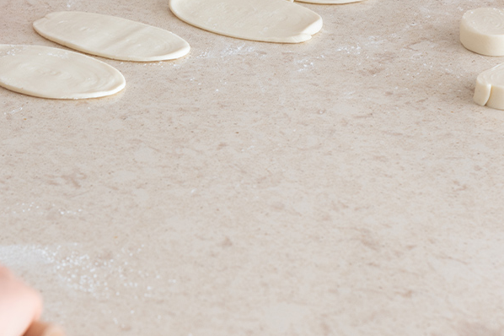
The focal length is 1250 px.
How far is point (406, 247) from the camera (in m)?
0.870
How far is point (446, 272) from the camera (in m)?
0.853
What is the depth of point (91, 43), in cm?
105.9
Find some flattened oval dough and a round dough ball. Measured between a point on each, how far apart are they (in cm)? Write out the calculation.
Flattened oval dough: at (110, 36), depth ≈ 107.1 cm
Round dough ball: at (490, 31), depth ≈ 105.6 cm
Difference across the image ≈ 32.0 cm
Depth difference = 107.1 - 105.6 = 1.5 cm
Distance = √(difference across the image² + depth difference²) = √(32.0² + 1.5²) = 32.0 cm
